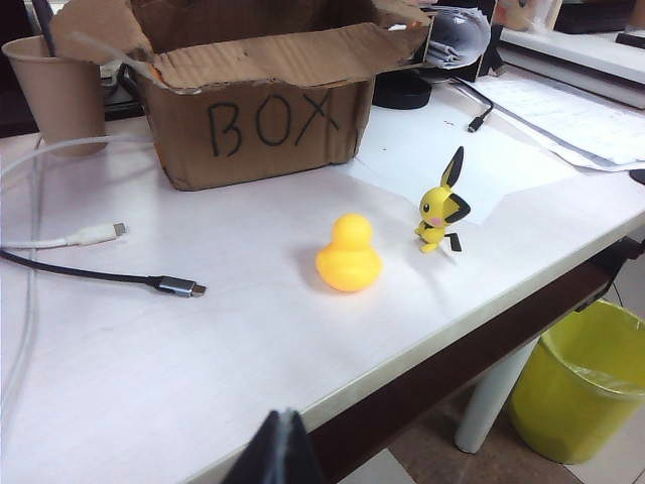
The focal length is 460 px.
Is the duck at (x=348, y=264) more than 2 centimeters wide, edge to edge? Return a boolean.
True
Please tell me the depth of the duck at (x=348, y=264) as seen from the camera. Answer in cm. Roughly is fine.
30
